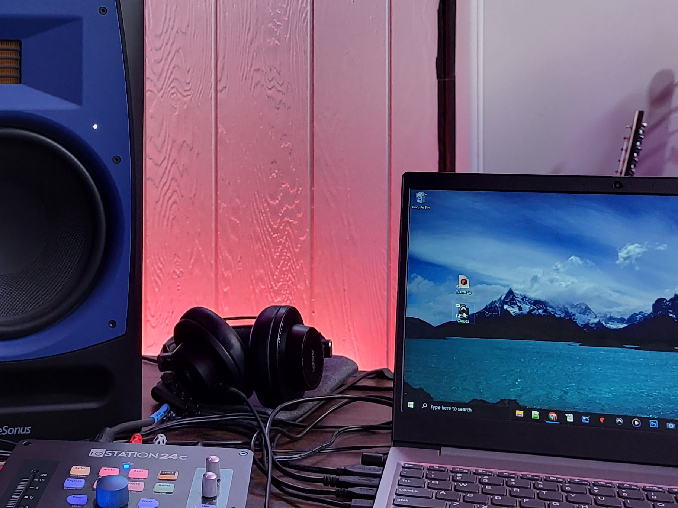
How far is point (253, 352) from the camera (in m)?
1.085
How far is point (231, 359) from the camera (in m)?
1.085
